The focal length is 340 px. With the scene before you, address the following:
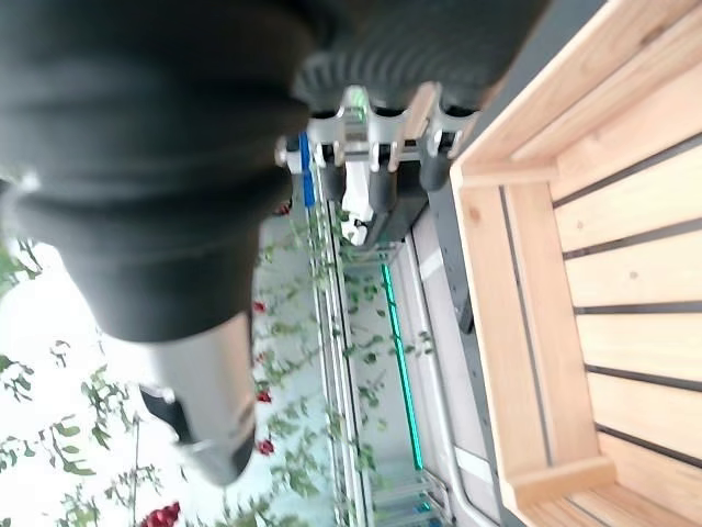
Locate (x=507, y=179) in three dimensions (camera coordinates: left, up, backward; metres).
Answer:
(-0.186, 0.107, -0.379)

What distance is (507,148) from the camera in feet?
1.16

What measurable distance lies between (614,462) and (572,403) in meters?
0.06

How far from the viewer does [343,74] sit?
7.8 cm

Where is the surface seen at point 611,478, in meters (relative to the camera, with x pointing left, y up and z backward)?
(-0.264, -0.192, -0.332)

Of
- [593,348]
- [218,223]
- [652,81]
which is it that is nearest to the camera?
[218,223]

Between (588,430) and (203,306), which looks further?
(588,430)

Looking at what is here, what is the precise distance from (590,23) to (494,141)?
0.13 meters

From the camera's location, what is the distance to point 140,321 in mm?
64

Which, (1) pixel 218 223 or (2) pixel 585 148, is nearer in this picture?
(1) pixel 218 223

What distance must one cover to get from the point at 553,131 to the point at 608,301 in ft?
0.55

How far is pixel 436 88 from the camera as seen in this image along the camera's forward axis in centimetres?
9.9

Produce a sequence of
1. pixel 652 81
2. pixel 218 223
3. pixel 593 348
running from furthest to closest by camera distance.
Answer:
1. pixel 593 348
2. pixel 652 81
3. pixel 218 223

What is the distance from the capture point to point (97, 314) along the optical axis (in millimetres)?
65

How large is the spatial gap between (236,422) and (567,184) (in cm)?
40.9

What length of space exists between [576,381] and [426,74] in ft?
1.27

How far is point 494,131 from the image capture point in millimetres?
322

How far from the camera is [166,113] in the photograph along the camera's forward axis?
0.05m

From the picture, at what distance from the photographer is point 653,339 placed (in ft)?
0.94

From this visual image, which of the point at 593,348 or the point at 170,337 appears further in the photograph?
the point at 593,348

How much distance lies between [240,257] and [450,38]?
61 mm

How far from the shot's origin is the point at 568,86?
0.856 feet

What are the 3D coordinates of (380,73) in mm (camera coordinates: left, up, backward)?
(-10, 46, -79)
